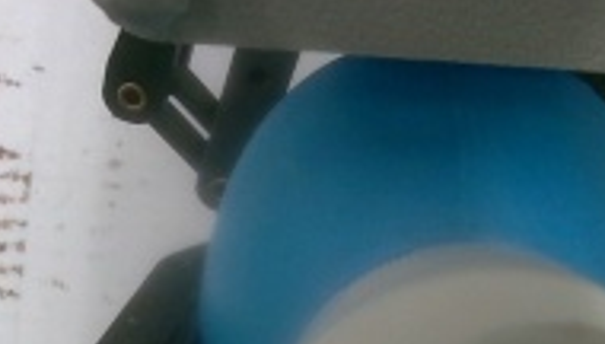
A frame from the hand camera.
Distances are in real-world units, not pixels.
I'd like to know the distance between the point at (x=584, y=138) and the point at (x=507, y=230). Tell me briefly.
My estimate is 1.9 cm.
I'd like to know the distance between the point at (x=418, y=71) and the point at (x=453, y=109). Tell me briefly.
My estimate is 0.7 cm.
I'd like to know the distance between the point at (x=49, y=125) and the point at (x=84, y=151). Tell me briefly.
My estimate is 2.0 cm.
